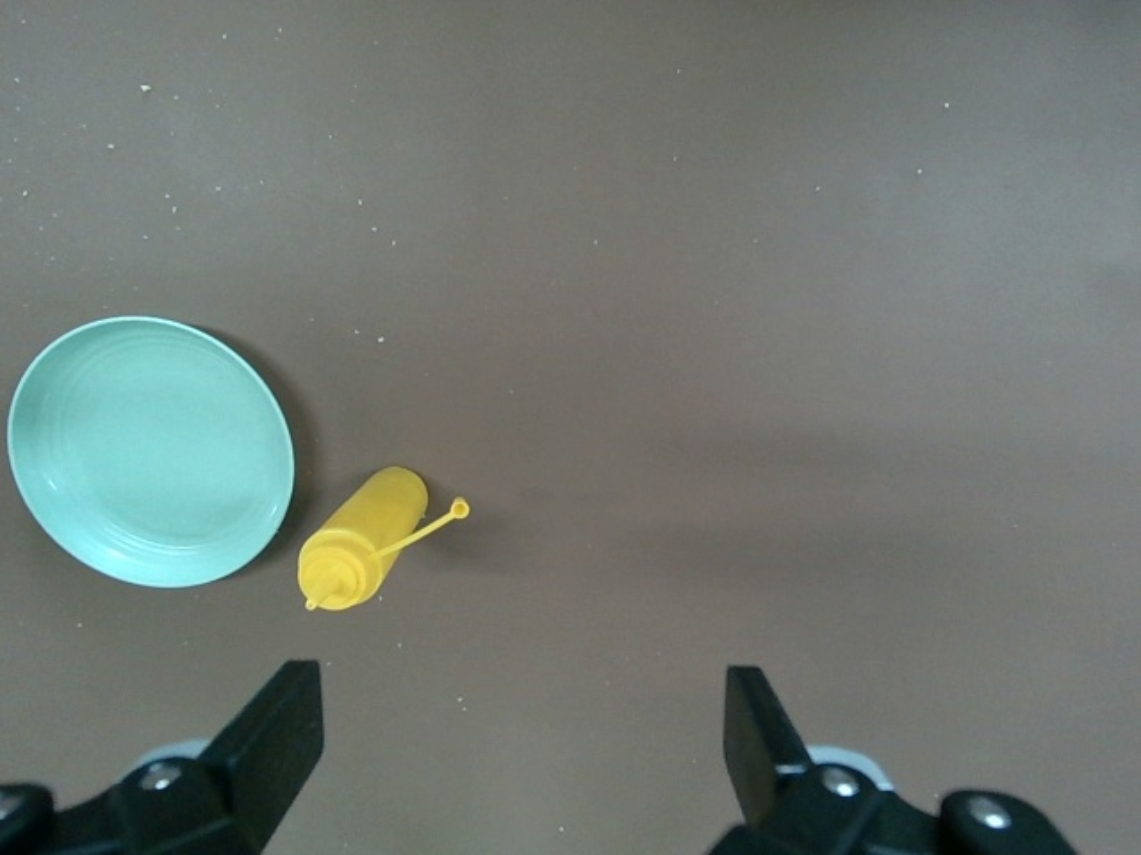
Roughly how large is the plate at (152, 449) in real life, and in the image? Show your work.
Actual size ~ 19.7 cm
Edges: (47, 348), (253, 554)
Apparent size = sqrt((253 - 47)**2 + (554 - 348)**2) = 291 px
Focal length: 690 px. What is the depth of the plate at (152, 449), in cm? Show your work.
Distance from the camera = focal length * actual size / apparent size = 690 * 19.7 / 291 = 46.7 cm
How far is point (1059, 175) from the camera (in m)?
0.470
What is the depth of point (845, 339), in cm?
49.3
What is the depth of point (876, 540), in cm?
52.7
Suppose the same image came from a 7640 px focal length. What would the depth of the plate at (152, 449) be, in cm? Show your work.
Distance from the camera = focal length * actual size / apparent size = 7640 * 19.7 / 291 = 517.2 cm
